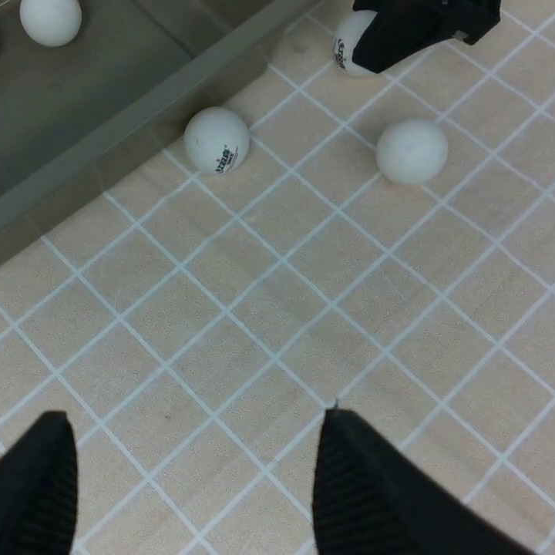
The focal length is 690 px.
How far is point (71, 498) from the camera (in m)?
0.112
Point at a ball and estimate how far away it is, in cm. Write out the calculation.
Pixel: (411, 151)
Opposite edges: (376, 151), (447, 151)
Span in pixels = 447 - 376 = 71 px
True span ≈ 3.9 cm
Depth = focal length * true span / span in pixels = 690 * 3.9 / 71 = 37.9 cm
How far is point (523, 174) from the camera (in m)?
0.431
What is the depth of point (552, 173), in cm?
43.0
